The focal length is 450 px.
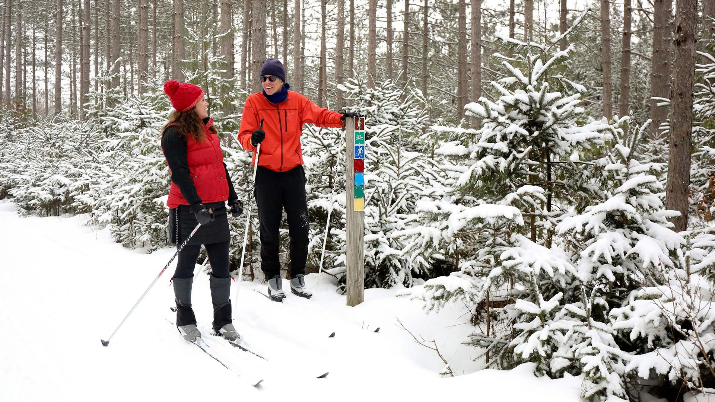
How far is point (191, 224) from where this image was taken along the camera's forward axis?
3.59 meters

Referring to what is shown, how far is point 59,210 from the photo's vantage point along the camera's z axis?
12.4 m

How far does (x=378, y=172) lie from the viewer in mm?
6117

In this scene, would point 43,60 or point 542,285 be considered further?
point 43,60

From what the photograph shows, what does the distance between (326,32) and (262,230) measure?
852 inches

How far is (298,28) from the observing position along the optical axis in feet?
57.2

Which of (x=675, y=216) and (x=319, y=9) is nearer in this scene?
(x=675, y=216)

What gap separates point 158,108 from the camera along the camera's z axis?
8.42 m

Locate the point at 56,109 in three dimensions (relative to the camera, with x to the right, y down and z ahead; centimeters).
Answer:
(-1836, -560, 2769)

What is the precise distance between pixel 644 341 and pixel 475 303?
147cm

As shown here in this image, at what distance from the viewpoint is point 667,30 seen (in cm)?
1048

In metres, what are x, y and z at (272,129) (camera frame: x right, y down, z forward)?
(-0.85, -0.71, 4.55)

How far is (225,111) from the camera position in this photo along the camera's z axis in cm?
883

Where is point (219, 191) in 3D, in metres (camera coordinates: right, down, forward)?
(-1.09, -0.08, 3.60)

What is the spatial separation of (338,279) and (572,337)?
10.5 feet

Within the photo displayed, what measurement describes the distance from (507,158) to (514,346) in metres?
1.52

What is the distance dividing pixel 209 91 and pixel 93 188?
11.8ft

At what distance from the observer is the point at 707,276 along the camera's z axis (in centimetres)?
294

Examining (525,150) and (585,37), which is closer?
(525,150)

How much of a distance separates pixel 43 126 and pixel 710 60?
60.7 feet

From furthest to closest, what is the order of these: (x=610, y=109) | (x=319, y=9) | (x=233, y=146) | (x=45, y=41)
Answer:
(x=45, y=41) → (x=319, y=9) → (x=610, y=109) → (x=233, y=146)

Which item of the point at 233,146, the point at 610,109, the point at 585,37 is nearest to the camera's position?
the point at 233,146

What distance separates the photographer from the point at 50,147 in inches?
541
